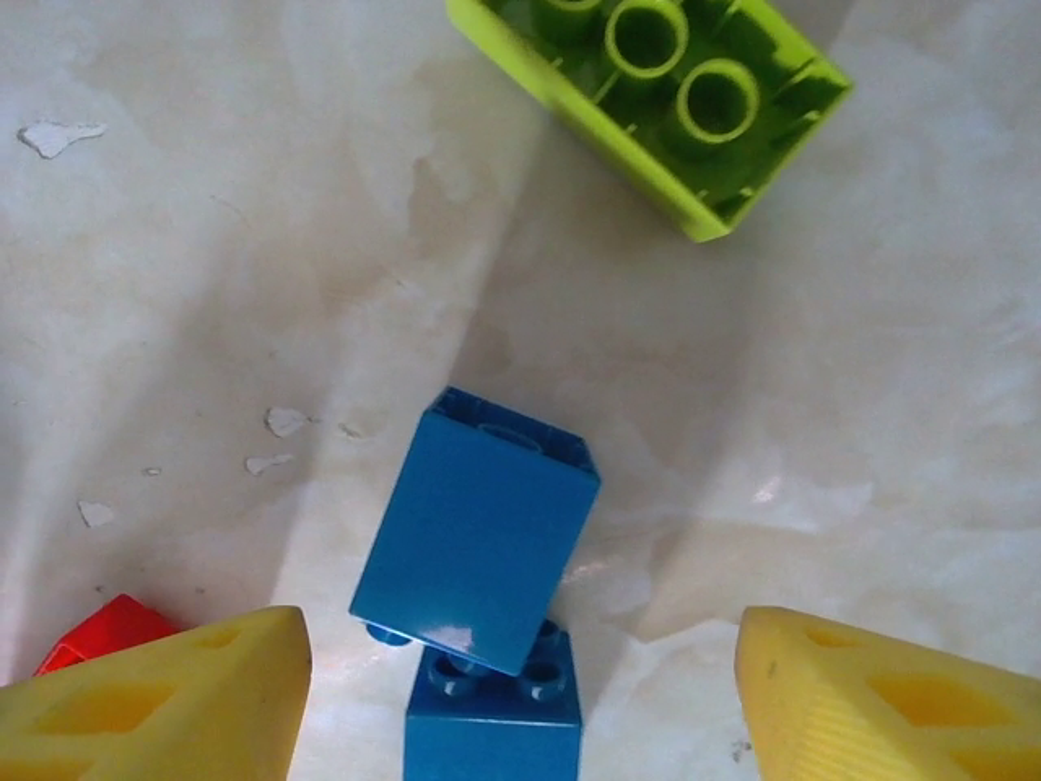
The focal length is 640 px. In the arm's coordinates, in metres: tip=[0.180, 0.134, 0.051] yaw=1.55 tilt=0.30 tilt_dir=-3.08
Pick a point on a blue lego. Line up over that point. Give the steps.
Blue lego: pixel (475, 562)
Where the gripper would land: (526, 588)
Gap right in the image ≈ -0.009 m
Gap up in the image ≈ 0.004 m
Image right, in the arm's axes = (cos(yaw), sin(yaw)) = (cos(1.55), sin(1.55)) = (0.021, 1.000)
Image up, in the arm's axes = (-sin(yaw), cos(yaw)) = (-1.000, 0.021)
Move = gap right · image right + gap up · image up = -0.009 · (0.021, 1.000) + 0.004 · (-1.000, 0.021) = (-0.004, -0.009) m
Goal = tip + move = (0.180, 0.134) + (-0.004, -0.009) = (0.176, 0.125) m
Distance to move = √((-0.004)² + (-0.009)²) = 0.010 m
Lined up already (within 0.02 m)? 0.010 < 0.02, so yes
